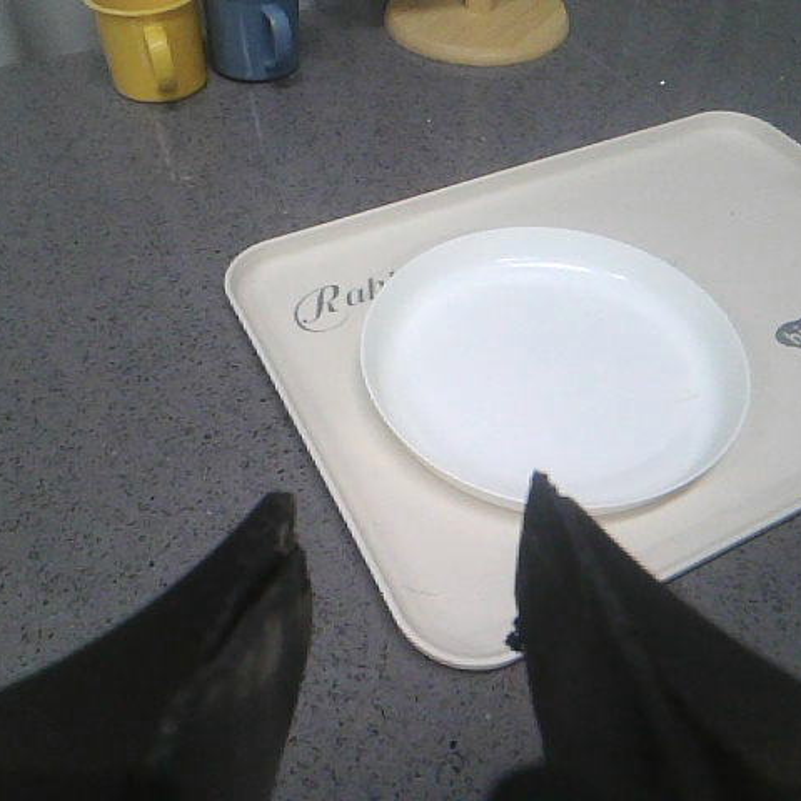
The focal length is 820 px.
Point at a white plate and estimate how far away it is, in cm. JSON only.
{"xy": [556, 351], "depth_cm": 41.4}
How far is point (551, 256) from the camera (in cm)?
45.8
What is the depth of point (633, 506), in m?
0.346
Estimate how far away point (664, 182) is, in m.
0.519
